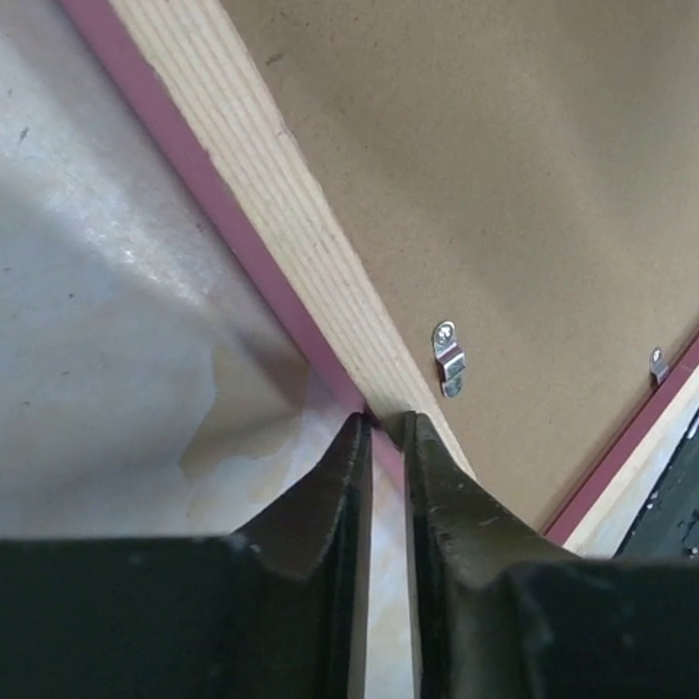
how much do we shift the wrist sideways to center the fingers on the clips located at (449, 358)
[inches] 0.6in to the right, more or less.
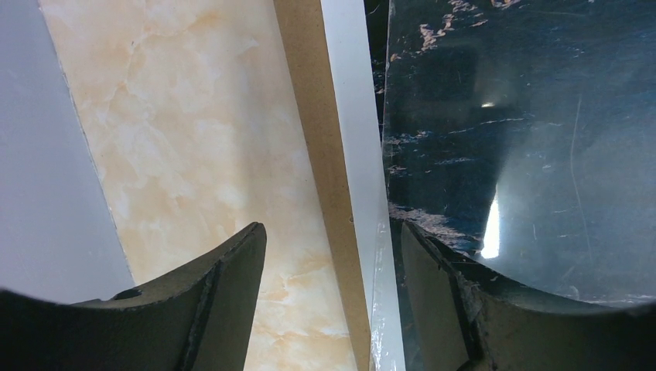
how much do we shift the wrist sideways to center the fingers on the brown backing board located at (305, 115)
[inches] 0.5in to the left, more or less.
